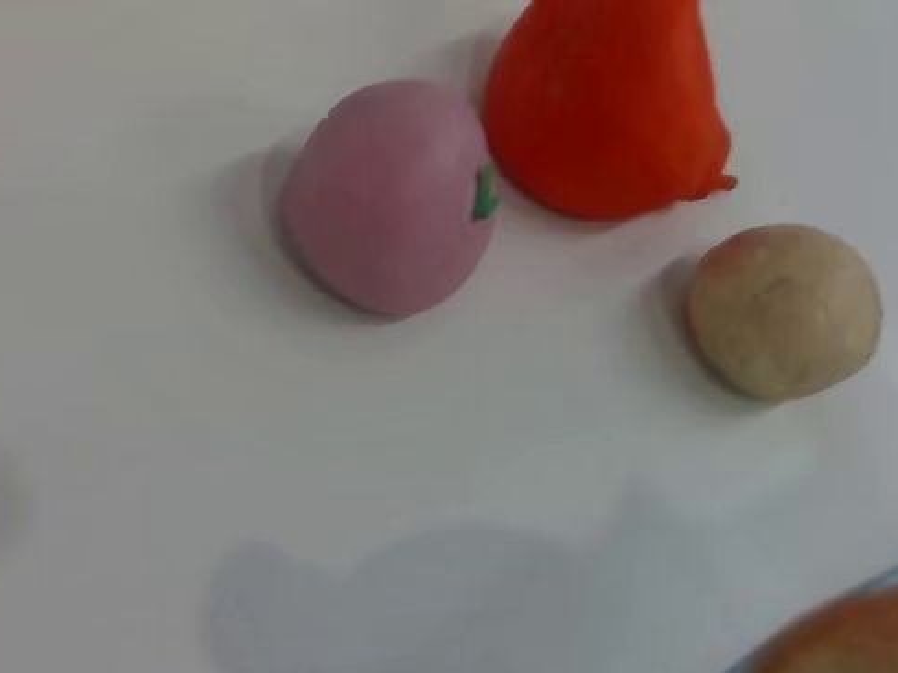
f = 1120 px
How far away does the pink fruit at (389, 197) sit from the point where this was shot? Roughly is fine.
30 cm
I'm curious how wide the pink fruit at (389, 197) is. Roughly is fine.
6 cm
